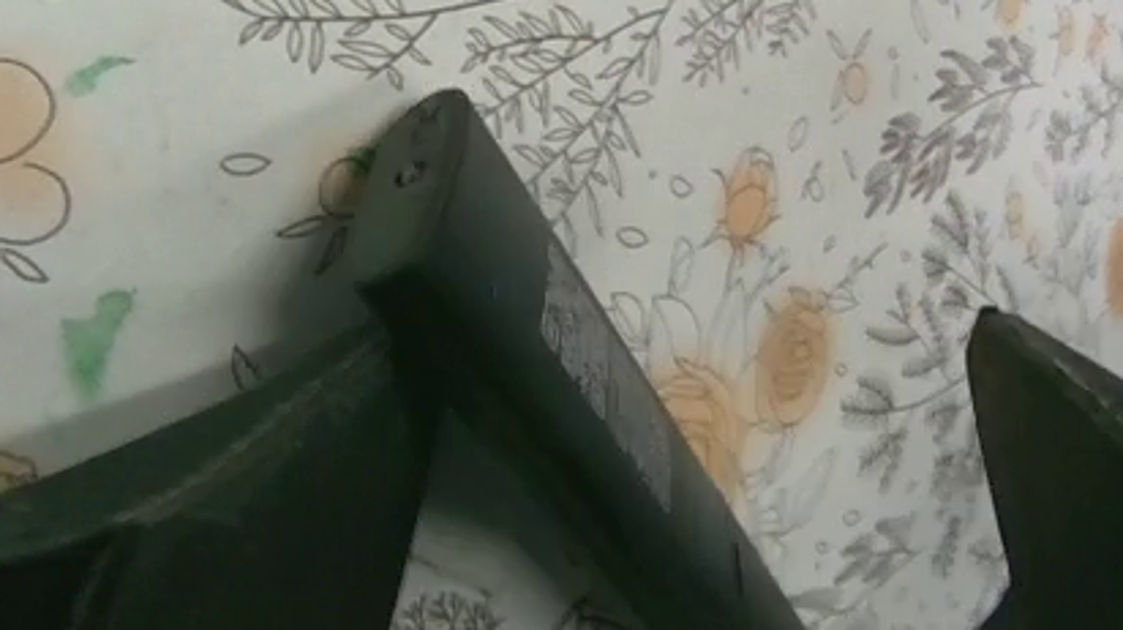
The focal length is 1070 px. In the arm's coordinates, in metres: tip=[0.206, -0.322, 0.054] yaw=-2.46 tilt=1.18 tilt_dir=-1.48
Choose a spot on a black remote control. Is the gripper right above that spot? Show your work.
Black remote control: pixel (508, 345)
Spot straight below the gripper: (635, 326)
Offset right in the image ≈ -0.035 m
Offset up in the image ≈ 0.001 m
Image right, in the arm's axes = (cos(yaw), sin(yaw)) = (cos(-2.46), sin(-2.46)) = (-0.777, -0.630)
Image up, in the arm's axes = (-sin(yaw), cos(yaw)) = (0.630, -0.777)
Move = offset right · image right + offset up · image up = -0.035 · (-0.777, -0.630) + 0.001 · (0.630, -0.777) = (0.028, 0.021) m
Goal = tip + move = (0.206, -0.322) + (0.028, 0.021) = (0.234, -0.301) m
Distance to move = √(0.028² + 0.021²) = 0.035 m
Lined up (within 0.02 m)? 0.035 ≥ 0.02, so no
